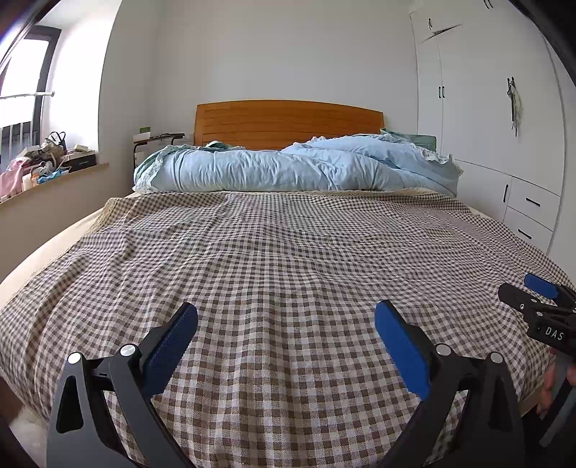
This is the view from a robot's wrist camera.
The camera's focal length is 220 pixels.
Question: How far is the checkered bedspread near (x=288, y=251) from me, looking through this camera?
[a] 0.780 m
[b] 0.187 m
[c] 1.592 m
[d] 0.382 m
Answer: d

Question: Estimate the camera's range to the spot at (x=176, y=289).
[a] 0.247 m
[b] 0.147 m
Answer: a

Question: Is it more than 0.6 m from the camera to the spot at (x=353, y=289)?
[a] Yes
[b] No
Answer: b

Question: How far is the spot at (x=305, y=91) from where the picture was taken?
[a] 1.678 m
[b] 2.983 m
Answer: a

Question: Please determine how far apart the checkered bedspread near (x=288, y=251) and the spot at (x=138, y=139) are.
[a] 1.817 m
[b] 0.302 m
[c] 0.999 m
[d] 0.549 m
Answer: a

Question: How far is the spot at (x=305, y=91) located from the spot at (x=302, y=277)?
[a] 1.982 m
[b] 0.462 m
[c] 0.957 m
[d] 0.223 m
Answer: a

